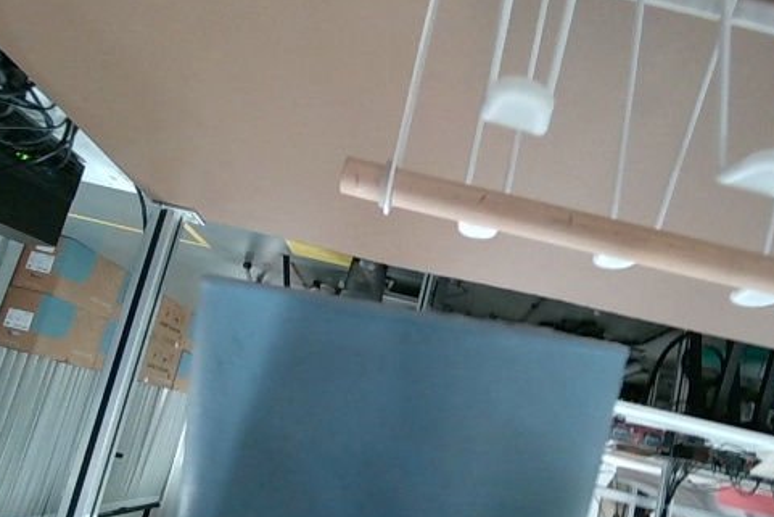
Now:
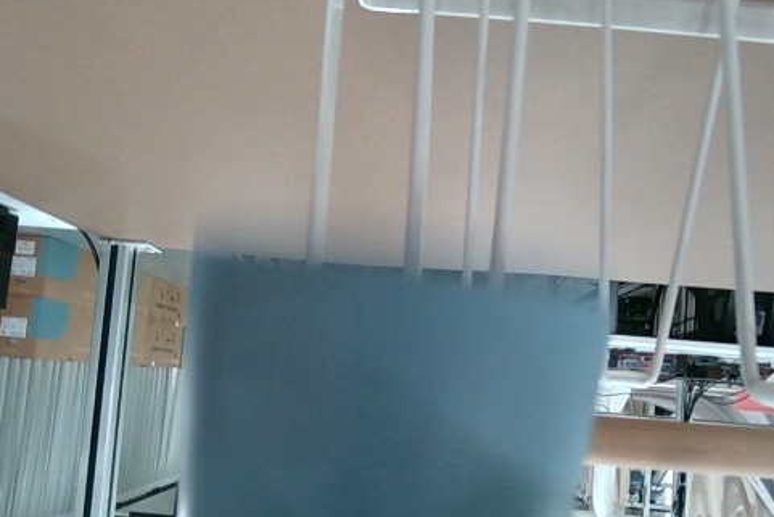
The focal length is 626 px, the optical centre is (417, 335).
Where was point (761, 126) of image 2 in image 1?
[756, 129]
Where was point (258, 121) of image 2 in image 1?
[338, 74]
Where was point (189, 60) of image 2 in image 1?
[300, 1]
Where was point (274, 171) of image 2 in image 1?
[336, 134]
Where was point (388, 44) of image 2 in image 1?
[465, 4]
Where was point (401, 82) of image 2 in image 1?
[467, 46]
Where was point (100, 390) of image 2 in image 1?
[123, 339]
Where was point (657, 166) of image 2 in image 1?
[666, 166]
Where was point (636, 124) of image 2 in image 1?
[653, 115]
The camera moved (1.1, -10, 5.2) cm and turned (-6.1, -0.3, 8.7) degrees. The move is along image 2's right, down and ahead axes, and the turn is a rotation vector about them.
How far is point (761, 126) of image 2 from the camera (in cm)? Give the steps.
Match in image 1: (756, 129)
Lens distortion: small
Without the rotation = (756, 129) rotated by (6.1, 0.3, -8.7) degrees = (734, -1)
Disparity in y = -1 − 126 = -127 px
Pixels from centre = -1 − 335 = -336 px
Depth = (focal length × move down − pixels from centre × move ahead) ÷ disparity = (626 × (-10) − (-336) × 5.2) ÷ (-127) = (-6260 − (-1747.2)) ÷ (-127) = -4512.8 ÷ (-127) = 35.5 cm
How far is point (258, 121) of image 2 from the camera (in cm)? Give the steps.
Match in image 1: (338, 74)
Lens distortion: small
Without the rotation = (338, 74) rotated by (6.1, 0.3, -8.7) degrees = (292, 8)
Disparity in y = 8 − 121 = -113 px
Pixels from centre = 8 − 335 = -327 px
Depth = (focal length × move down − pixels from centre × move ahead) ÷ disparity = (626 × (-10) − (-327) × 5.2) ÷ (-113) = (-6260 − (-1700.4)) ÷ (-113) = -4559.6 ÷ (-113) = 40.4 cm
